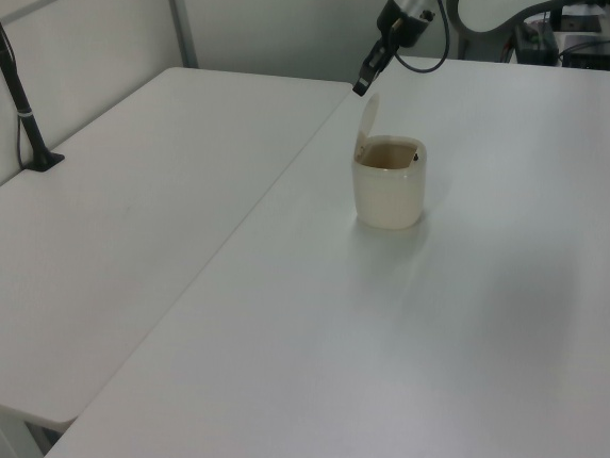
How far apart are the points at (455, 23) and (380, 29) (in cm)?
16.5
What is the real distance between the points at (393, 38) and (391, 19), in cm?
3.0
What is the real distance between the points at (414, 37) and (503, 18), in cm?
19.5
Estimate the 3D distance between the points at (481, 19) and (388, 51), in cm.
20.8
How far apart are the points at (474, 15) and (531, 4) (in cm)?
7.4
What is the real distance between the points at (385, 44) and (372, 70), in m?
0.046
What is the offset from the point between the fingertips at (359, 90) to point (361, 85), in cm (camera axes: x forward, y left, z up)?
-2.3, -0.3, 0.2
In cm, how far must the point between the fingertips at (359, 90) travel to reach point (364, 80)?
2.9
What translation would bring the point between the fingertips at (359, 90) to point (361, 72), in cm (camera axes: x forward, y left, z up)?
-6.2, -0.2, 1.5
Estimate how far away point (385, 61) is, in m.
1.069
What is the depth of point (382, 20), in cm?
102.2
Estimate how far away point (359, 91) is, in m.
1.126
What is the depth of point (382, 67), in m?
1.079
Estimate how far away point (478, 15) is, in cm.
85.9
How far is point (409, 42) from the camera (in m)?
1.029
